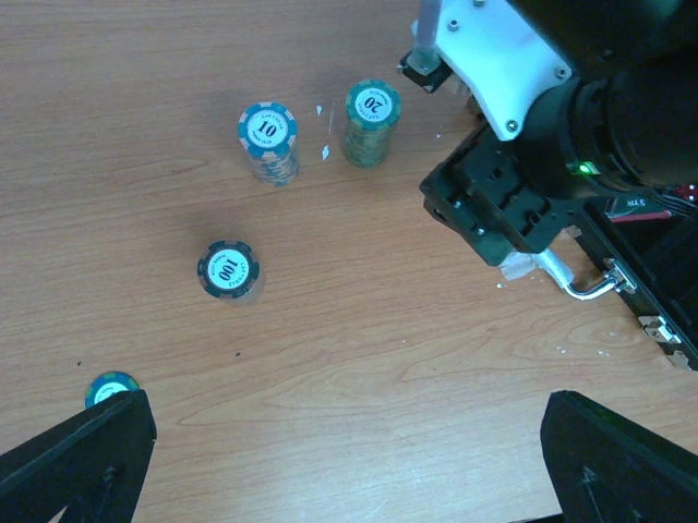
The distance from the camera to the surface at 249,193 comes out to 35.2 cm.
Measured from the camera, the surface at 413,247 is 35.7 cm away.
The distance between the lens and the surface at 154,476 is 31.4 cm.
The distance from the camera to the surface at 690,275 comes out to 35.4 cm.
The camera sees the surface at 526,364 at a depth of 35.2 cm.
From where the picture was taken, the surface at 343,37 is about 37.9 cm away.
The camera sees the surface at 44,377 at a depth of 31.7 cm.
